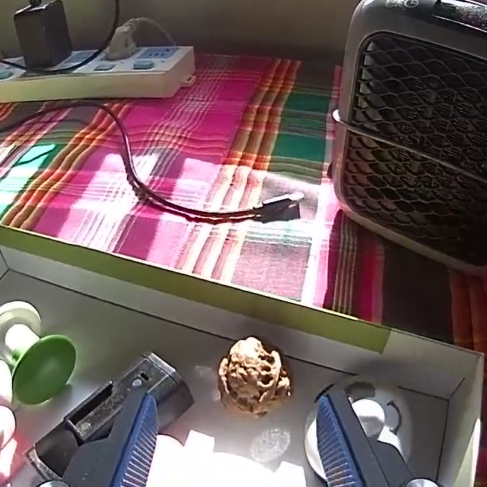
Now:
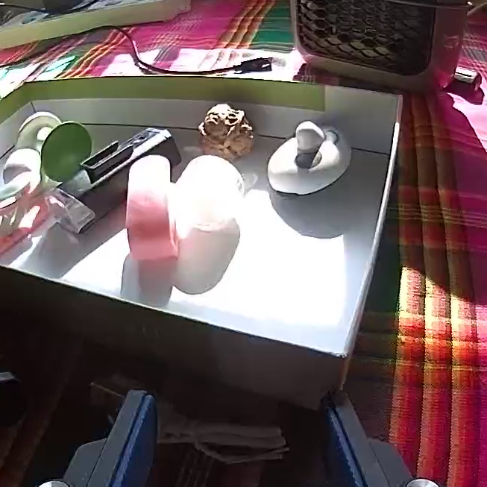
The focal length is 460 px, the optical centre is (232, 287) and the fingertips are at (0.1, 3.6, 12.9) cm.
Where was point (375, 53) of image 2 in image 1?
[439, 232]
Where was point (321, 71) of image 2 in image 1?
[361, 229]
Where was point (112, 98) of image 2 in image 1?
[104, 276]
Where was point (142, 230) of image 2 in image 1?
out of view
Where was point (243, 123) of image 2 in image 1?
[280, 380]
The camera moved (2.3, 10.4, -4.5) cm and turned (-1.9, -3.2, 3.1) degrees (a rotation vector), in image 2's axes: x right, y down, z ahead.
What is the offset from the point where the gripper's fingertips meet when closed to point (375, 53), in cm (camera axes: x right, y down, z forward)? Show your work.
Match in image 1: (439, 232)
Lens distortion: too large to triangulate
Depth by eye ~ 24.7 cm
Right of the camera ~ 8.8 cm
Down from the camera ~ -14.4 cm
From the fingertips = (right, down, depth) - fingertips = (8.8, -14.4, 24.7) - (0.1, 3.6, 12.9) = (8.7, -18.0, 11.8) cm
Is that point where the fingertips would close? no
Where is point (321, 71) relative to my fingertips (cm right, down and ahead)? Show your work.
Match in image 1: (361, 229)
Lens distortion: too large to triangulate
Depth by eye ~ 28.9 cm
Right of the camera ~ 6.1 cm
Down from the camera ~ -15.0 cm
From the fingertips = (right, down, depth) - fingertips = (6.1, -15.0, 28.9) - (0.1, 3.6, 12.9) = (6.0, -18.6, 16.0) cm
Is that point where the fingertips would close? no
